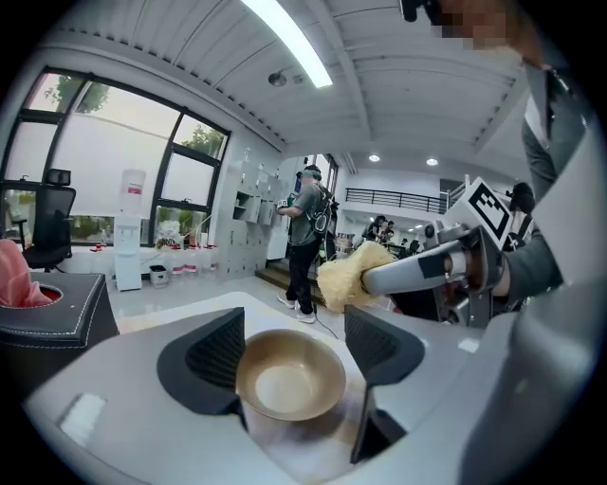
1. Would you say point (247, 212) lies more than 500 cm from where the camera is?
no
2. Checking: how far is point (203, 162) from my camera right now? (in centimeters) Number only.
197.3
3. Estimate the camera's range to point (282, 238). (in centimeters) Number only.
299.5
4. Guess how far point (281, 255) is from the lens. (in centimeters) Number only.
308.3
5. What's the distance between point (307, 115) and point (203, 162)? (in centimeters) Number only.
193.6
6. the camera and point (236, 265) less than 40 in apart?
no
